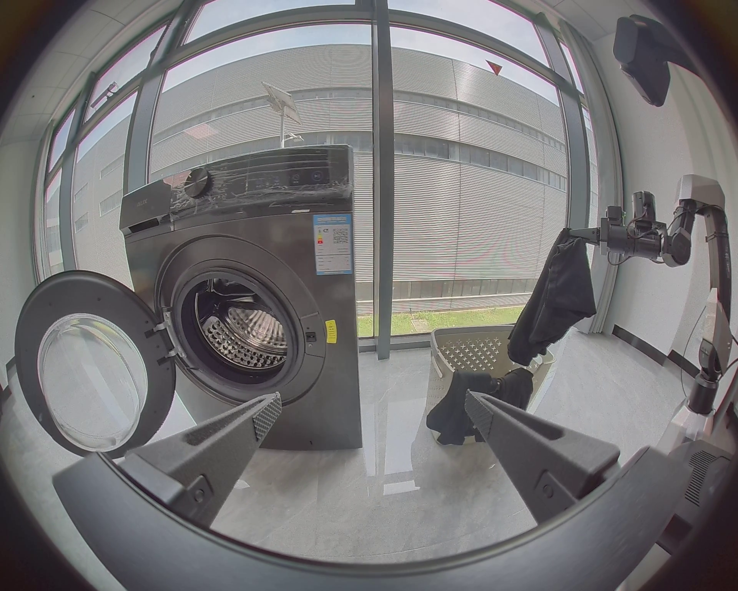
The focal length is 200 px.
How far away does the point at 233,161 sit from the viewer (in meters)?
0.283

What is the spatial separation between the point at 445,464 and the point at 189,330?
2.799 ft

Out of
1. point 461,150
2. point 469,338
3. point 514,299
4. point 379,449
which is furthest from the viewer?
point 514,299

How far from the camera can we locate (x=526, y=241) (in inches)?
42.97

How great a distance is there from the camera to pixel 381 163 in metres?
0.756

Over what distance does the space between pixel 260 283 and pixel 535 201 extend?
1582 mm

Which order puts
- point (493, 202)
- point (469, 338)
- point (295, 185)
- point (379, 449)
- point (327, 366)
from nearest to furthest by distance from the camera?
1. point (295, 185)
2. point (327, 366)
3. point (379, 449)
4. point (469, 338)
5. point (493, 202)

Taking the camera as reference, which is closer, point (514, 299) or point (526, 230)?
point (526, 230)

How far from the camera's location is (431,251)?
1.046 m

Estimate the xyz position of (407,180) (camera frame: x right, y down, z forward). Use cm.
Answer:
(19.5, -57.0, 90.7)

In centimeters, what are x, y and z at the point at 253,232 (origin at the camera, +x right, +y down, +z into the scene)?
(-21.2, -11.4, 32.8)

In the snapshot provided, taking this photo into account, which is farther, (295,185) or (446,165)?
(446,165)

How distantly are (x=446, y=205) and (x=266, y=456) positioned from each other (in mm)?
1360

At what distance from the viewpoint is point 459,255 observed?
1072 millimetres

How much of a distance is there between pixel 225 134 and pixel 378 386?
151.7cm

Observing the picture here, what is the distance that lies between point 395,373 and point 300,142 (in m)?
1.248

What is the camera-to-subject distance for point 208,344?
18.55 inches

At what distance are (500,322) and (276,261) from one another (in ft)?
4.871

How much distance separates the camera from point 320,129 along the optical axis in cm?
79.2

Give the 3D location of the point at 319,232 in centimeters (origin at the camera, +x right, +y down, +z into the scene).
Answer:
(-8.7, -11.1, 34.2)

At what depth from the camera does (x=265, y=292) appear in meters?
0.374

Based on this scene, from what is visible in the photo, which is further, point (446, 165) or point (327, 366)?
point (446, 165)

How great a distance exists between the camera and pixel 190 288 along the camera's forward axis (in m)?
0.351
